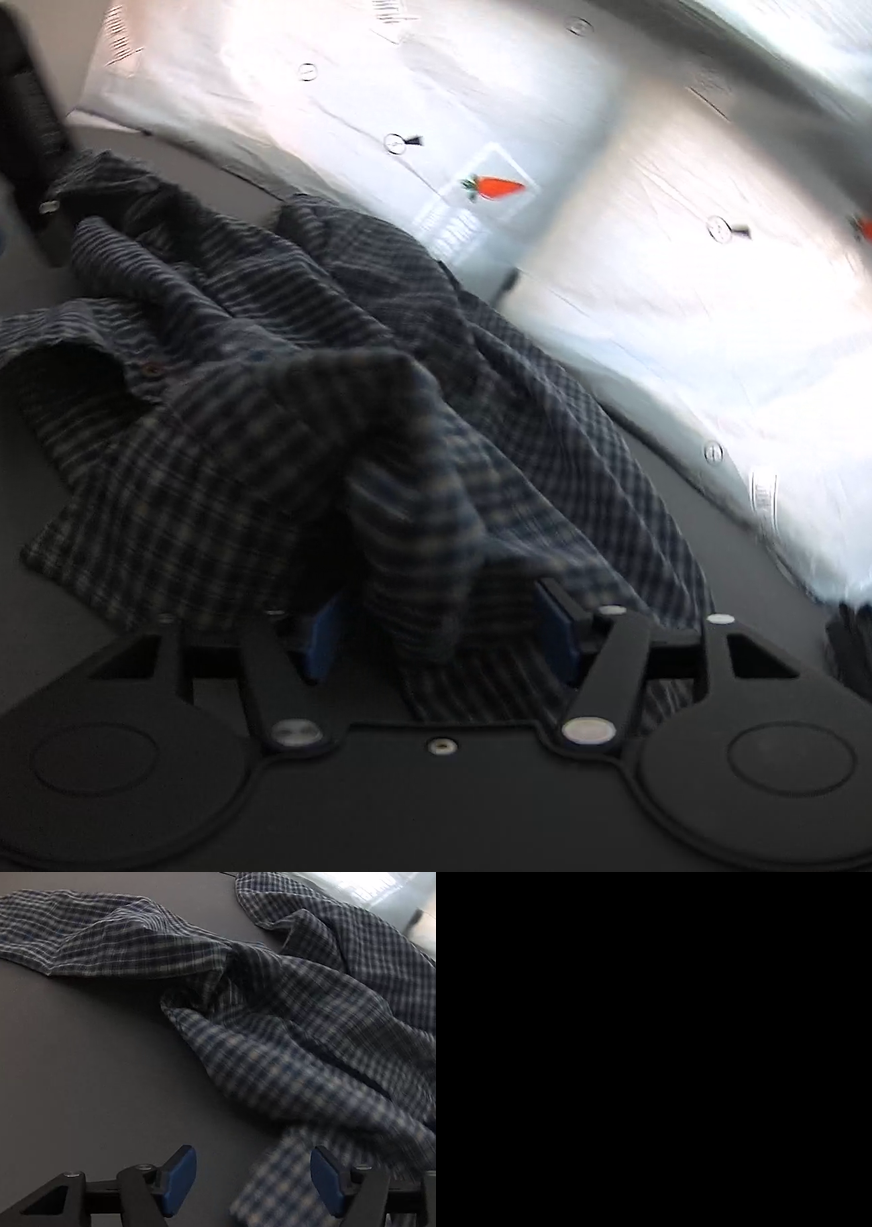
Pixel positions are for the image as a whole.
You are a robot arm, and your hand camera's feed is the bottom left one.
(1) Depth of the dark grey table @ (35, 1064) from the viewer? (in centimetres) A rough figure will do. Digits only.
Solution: 22
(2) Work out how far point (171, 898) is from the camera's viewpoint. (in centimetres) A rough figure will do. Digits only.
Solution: 41
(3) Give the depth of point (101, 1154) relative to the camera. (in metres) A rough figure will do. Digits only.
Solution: 0.19
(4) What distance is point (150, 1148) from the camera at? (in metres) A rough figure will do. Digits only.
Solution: 0.20
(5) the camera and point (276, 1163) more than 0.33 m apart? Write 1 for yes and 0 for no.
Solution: 0
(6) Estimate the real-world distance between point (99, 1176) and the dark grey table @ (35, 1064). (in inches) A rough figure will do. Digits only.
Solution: 4
